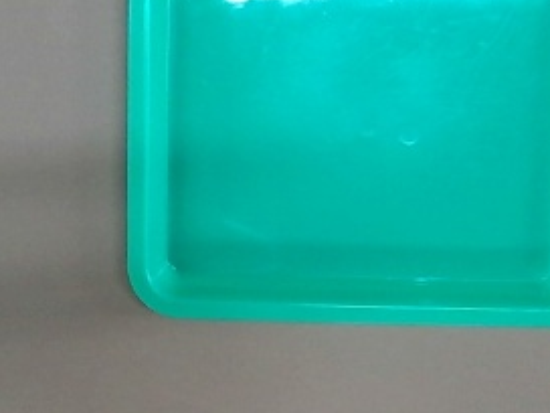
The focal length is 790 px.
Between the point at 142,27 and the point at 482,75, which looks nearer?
the point at 142,27

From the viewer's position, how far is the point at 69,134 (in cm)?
54.8

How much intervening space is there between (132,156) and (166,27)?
9.1cm

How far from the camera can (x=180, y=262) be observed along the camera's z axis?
56.9 centimetres

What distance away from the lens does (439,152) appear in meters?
0.56

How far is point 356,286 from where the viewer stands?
566 millimetres

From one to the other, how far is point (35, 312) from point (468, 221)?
0.32 metres

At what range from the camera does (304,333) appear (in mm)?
580

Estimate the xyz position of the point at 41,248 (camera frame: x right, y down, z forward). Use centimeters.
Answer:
(-16.9, 2.9, 56.5)

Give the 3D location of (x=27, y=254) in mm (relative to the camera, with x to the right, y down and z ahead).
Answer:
(-179, 34, 566)

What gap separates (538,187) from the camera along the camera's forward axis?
22.09 inches

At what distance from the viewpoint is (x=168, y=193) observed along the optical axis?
1.831 ft

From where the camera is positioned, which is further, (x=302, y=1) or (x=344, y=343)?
(x=344, y=343)

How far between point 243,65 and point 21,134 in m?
0.16

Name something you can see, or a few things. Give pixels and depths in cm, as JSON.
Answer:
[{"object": "green tray", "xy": [369, 310], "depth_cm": 55.1}]

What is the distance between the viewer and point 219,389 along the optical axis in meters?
0.59

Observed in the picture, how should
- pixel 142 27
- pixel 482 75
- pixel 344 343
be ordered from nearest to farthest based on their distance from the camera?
pixel 142 27
pixel 482 75
pixel 344 343

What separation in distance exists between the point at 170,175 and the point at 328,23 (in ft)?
0.50
